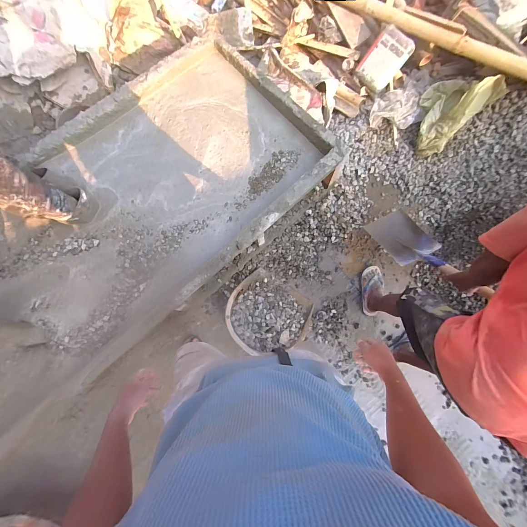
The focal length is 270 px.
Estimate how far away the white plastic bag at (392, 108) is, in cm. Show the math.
Endpoints: (370, 111), (421, 111)
Real size ≈ 27.7 cm
Size in the image = 421 - 370 = 51 px
Distance = focal length · real size / size in the image = 270 · 27.7 / 51 = 146.6 cm
